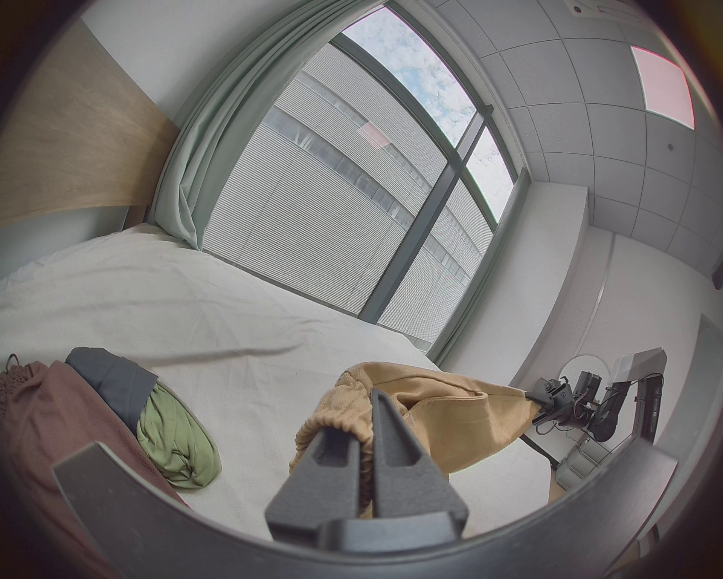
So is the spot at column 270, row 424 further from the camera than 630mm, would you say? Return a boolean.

false

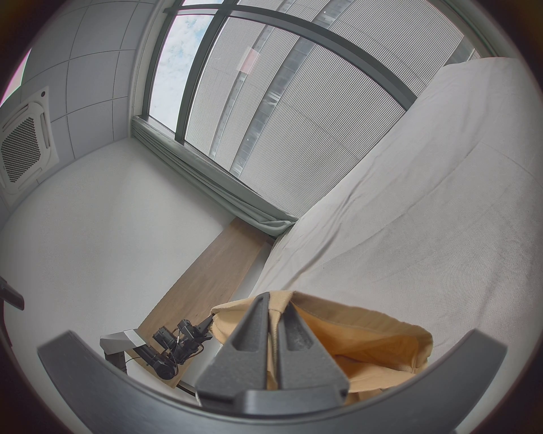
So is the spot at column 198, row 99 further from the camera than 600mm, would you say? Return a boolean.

true

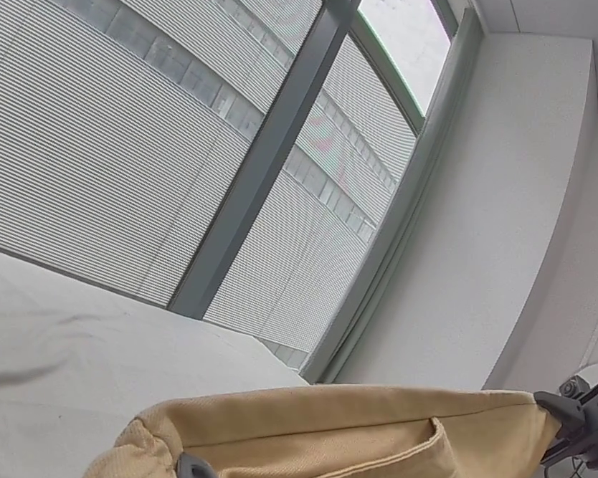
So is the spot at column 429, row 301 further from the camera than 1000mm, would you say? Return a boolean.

true

